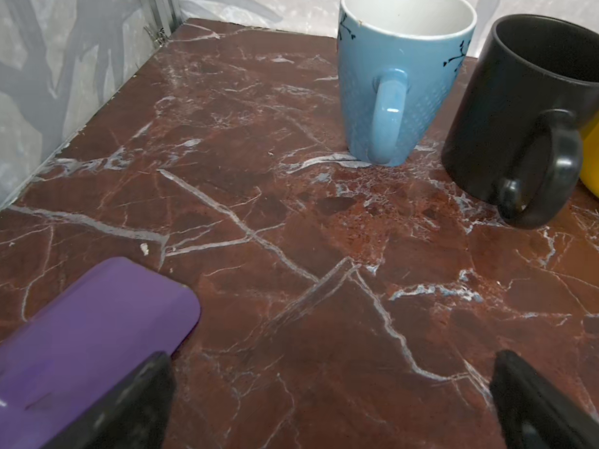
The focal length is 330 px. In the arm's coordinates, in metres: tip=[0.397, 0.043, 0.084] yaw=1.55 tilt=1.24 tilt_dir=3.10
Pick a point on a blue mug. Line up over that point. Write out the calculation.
Blue mug: at (398, 79)
Going straight down, the gripper lands at: (320, 429)
Gap right in the image ≈ 0.035 m
Gap up in the image ≈ 0.128 m
Image right, in the arm's axes = (cos(yaw), sin(yaw)) = (cos(1.55), sin(1.55)) = (0.021, 1.000)
Image up, in the arm's axes = (-sin(yaw), cos(yaw)) = (-1.000, 0.021)
Move = gap right × image right + gap up × image up = 0.035 × (0.021, 1.000) + 0.128 × (-1.000, 0.021) = (-0.127, 0.038) m
New position = tip + move = (0.397, 0.043) + (-0.127, 0.038) = (0.270, 0.081) m
Distance to move = √((-0.127)² + 0.038²) = 0.133 m
Lined up to begin with (within 0.02 m)? 0.133 ≥ 0.02, so no
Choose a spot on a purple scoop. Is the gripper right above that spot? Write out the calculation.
Purple scoop: at (70, 362)
Going straight down, the gripper lands at: (320, 429)
Gap right in the image ≈ -0.106 m
Gap up in the image ≈ 0.018 m
Image right, in the arm's axes = (cos(yaw), sin(yaw)) = (cos(1.55), sin(1.55)) = (0.021, 1.000)
Image up, in the arm's axes = (-sin(yaw), cos(yaw)) = (-1.000, 0.021)
Move = gap right × image right + gap up × image up = -0.106 × (0.021, 1.000) + 0.018 × (-1.000, 0.021) = (-0.020, -0.106) m
New position = tip + move = (0.397, 0.043) + (-0.020, -0.106) = (0.377, -0.063) m
Distance to move = √((-0.020)² + (-0.106)²) = 0.108 m
Lined up (within 0.02 m)? 0.108 ≥ 0.02, so no
